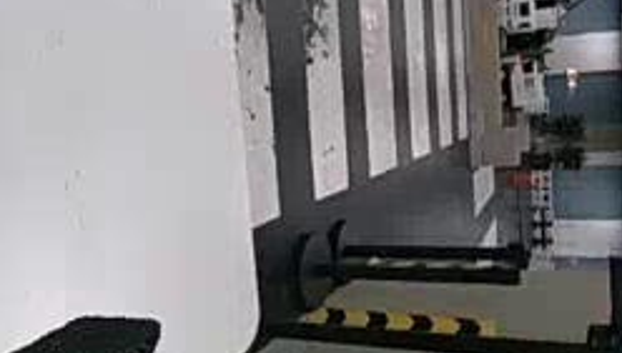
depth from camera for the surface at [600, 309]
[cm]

~220.8 centimeters

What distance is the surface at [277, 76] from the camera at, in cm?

~217.8 centimeters

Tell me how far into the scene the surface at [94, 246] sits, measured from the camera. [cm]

~41.3 centimeters

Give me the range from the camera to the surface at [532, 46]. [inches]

~377.8 inches

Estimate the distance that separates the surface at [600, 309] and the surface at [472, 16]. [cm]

~499.2 centimeters

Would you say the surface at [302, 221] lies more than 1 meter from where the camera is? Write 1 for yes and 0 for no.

1

